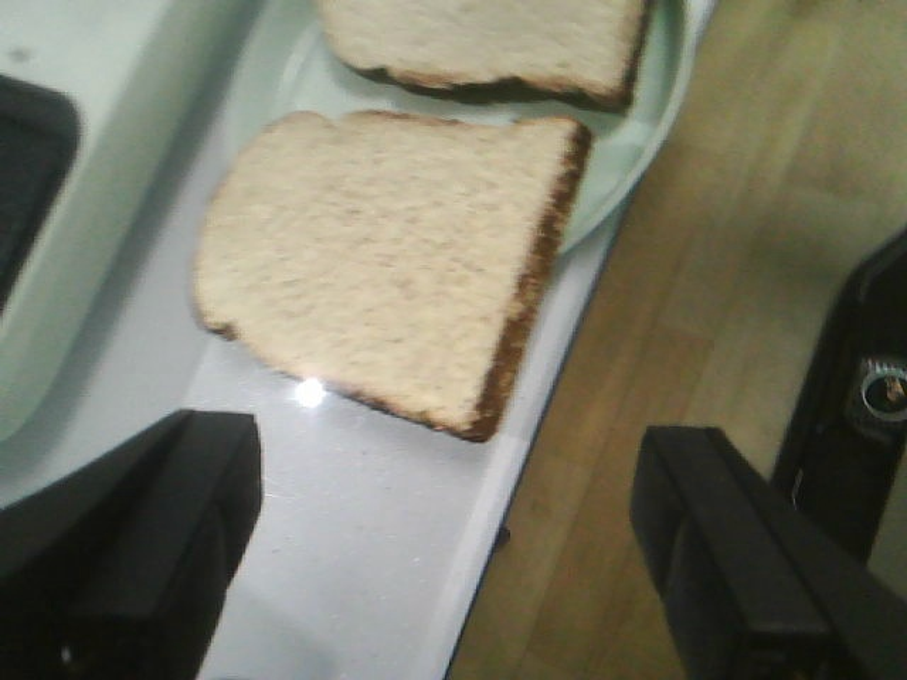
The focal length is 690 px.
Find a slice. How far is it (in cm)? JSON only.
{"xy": [379, 248], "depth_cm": 24.6}
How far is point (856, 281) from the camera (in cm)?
87.8
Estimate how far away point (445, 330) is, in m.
0.223
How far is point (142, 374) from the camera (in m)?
0.311
